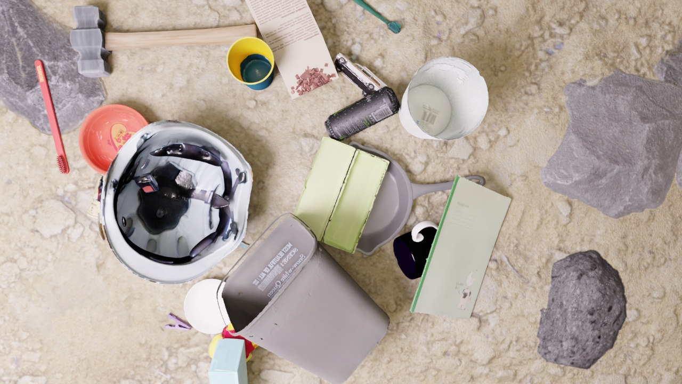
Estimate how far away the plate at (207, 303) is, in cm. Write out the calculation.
Edge pixels: (208, 278), (208, 334)
Physical size parallel to the image plane ~ 10.5 cm
Size in the image = 334 - 278 = 56 px
Focal length ~ 490 px
Depth = focal length * physical size / size in the image = 490 * 10.5 / 56 = 91.9 cm
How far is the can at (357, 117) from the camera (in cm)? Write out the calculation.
Edge pixels: (327, 132), (396, 96)
Physical size parallel to the image plane ~ 14.3 cm
Size in the image = sqrt((396 - 327)**2 + (132 - 96)**2) = 78 px
Depth = focal length * physical size / size in the image = 490 * 14.3 / 78 = 89.8 cm
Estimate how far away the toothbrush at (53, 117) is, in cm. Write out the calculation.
Edge pixels: (37, 59), (65, 173)
Physical size parallel to the image plane ~ 21.5 cm
Size in the image = sqrt((65 - 37)**2 + (173 - 59)**2) = 117 px
Depth = focal length * physical size / size in the image = 490 * 21.5 / 117 = 90.0 cm
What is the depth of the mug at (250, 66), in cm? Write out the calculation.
Edge pixels: (252, 36), (252, 89)
Physical size parallel to the image plane ~ 9.2 cm
Size in the image = 89 - 36 = 53 px
Depth = focal length * physical size / size in the image = 490 * 9.2 / 53 = 85.1 cm
